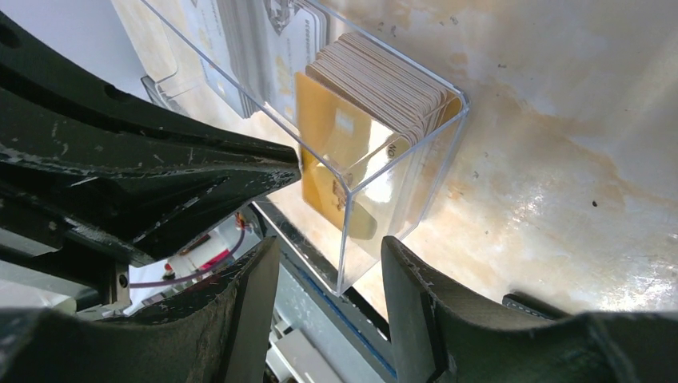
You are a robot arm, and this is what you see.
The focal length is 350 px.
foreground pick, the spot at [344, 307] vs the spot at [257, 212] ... the spot at [344, 307]
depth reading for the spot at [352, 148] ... 13.1cm
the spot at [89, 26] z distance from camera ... 55.8cm
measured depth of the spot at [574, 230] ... 12.2cm
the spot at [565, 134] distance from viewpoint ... 10.6cm
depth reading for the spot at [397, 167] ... 12.2cm
